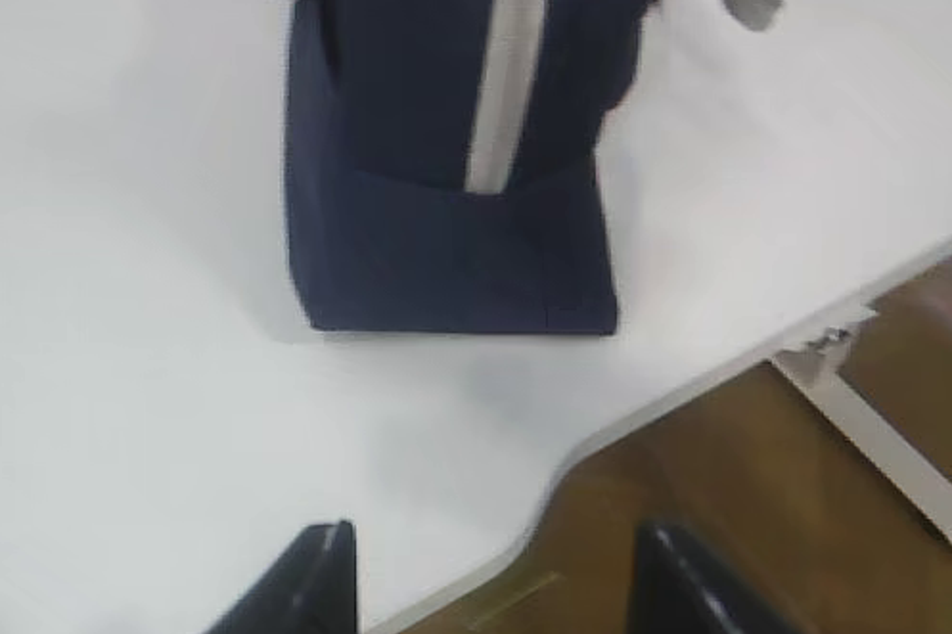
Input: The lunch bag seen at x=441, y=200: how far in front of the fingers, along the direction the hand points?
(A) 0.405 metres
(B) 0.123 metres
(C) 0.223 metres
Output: (C) 0.223 metres
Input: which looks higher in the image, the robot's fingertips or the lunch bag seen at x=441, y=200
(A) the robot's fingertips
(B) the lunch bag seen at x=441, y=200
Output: (B) the lunch bag seen at x=441, y=200
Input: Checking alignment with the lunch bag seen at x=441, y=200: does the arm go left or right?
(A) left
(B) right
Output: (A) left
